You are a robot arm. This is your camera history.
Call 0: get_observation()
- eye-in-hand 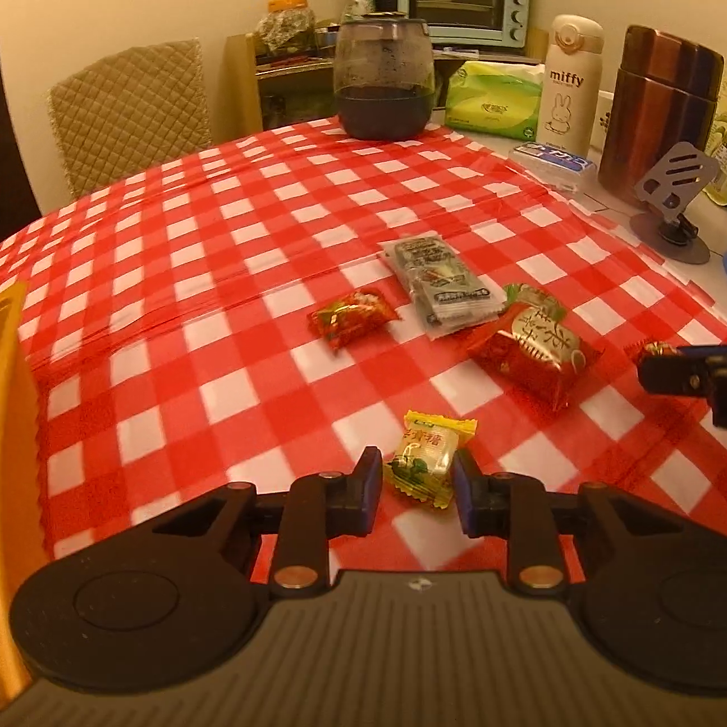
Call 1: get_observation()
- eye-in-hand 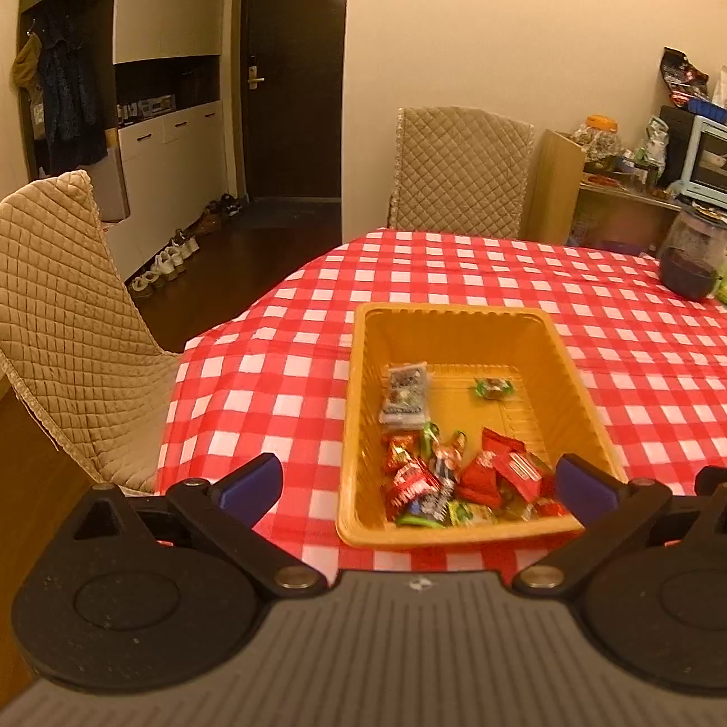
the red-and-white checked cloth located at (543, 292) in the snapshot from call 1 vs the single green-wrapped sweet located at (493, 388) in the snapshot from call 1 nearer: The single green-wrapped sweet.
